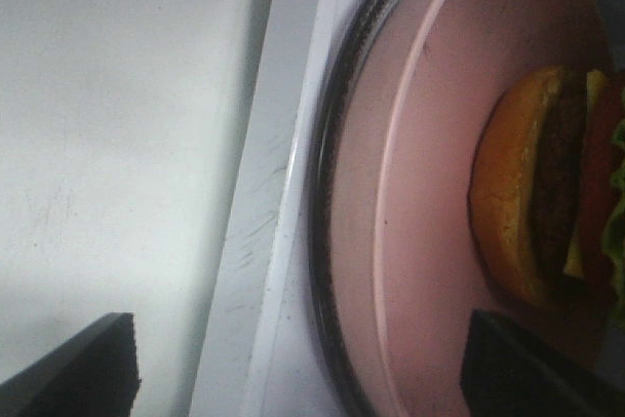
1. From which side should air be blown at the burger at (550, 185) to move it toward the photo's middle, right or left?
Right
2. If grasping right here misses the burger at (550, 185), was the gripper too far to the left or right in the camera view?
Left
